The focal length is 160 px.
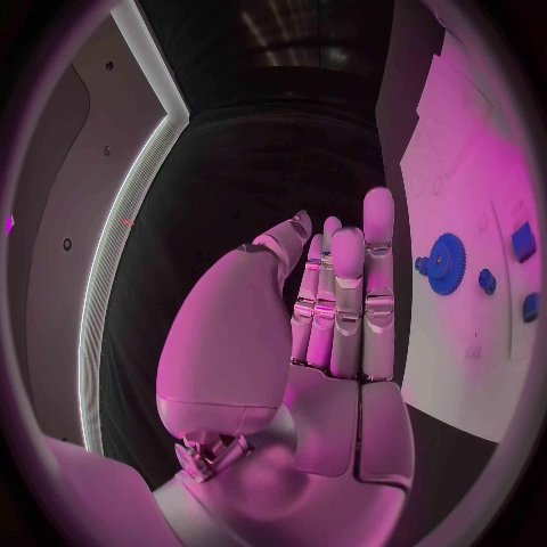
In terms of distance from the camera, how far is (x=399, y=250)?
26.5 centimetres

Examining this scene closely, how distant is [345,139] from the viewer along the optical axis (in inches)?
27.12

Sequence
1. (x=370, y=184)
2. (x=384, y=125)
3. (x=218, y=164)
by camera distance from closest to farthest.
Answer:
1. (x=384, y=125)
2. (x=370, y=184)
3. (x=218, y=164)

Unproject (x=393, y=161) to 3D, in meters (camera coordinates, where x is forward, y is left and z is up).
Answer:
(0.309, -0.326, 0.248)

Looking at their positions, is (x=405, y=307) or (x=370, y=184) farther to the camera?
(x=370, y=184)

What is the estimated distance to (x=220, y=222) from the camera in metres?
0.72

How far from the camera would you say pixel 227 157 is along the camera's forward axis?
84.7 cm

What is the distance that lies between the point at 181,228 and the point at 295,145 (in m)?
0.75

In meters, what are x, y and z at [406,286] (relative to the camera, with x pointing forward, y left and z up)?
(0.224, -0.241, -0.019)

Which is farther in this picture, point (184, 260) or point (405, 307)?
point (184, 260)

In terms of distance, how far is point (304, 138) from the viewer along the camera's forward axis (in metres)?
0.75

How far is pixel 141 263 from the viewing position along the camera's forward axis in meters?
0.79

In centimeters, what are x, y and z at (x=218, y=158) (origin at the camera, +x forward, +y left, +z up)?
(86.9, 37.8, 60.4)

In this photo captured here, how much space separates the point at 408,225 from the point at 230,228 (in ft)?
2.22

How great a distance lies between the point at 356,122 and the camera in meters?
0.70

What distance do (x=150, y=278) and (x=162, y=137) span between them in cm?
121.2

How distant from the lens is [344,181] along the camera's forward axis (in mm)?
637

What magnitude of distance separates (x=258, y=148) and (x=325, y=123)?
432mm

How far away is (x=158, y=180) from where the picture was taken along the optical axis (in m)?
1.03

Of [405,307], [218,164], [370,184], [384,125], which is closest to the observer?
[405,307]

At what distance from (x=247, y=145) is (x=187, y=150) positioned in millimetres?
630

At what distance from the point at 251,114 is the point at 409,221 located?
3.923 feet

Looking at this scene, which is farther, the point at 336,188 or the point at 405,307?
the point at 336,188
